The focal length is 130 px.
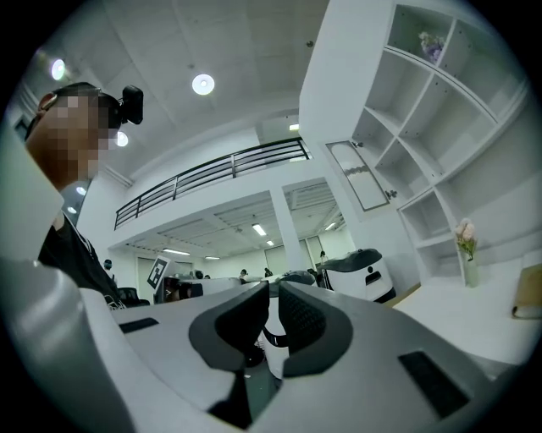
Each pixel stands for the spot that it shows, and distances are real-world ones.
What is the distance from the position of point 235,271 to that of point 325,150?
22.498 ft

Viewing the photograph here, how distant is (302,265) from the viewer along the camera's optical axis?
1.795 m

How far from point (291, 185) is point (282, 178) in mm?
220

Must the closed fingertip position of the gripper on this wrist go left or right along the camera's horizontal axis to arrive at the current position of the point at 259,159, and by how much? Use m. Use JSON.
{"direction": "left", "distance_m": 0.283}

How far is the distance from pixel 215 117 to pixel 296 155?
10.295 feet

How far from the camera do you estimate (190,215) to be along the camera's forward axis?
8.203 feet

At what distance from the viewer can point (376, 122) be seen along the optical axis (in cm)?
68.4

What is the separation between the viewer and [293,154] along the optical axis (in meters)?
2.756

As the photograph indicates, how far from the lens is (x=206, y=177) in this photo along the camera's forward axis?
2908 mm

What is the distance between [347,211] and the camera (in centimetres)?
173.0

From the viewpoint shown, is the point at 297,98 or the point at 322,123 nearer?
the point at 322,123

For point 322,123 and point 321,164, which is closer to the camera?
point 322,123

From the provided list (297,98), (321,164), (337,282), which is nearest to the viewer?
(337,282)

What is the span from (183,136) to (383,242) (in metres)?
5.767

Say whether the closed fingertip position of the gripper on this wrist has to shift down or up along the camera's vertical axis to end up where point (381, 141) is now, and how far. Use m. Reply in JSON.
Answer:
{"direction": "up", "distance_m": 0.672}

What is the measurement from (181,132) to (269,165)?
143.11 inches

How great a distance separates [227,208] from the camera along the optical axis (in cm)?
258.1

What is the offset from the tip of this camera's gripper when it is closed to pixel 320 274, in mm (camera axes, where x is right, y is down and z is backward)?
(547, 591, -1191)

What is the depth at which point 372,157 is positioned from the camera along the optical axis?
76.0 cm

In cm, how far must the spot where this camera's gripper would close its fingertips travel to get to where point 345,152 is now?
102.9

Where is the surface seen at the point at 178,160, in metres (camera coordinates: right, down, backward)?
(-3.299, -1.991, -3.697)

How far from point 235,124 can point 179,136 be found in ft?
6.859

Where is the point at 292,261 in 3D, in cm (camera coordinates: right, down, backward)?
(30.7, 67.1, -181.9)

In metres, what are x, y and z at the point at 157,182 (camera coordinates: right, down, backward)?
(-4.043, -1.222, -3.564)

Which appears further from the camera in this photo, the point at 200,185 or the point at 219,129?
the point at 219,129

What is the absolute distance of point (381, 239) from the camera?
1107 mm

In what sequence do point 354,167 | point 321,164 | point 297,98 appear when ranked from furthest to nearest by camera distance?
point 297,98 > point 321,164 > point 354,167
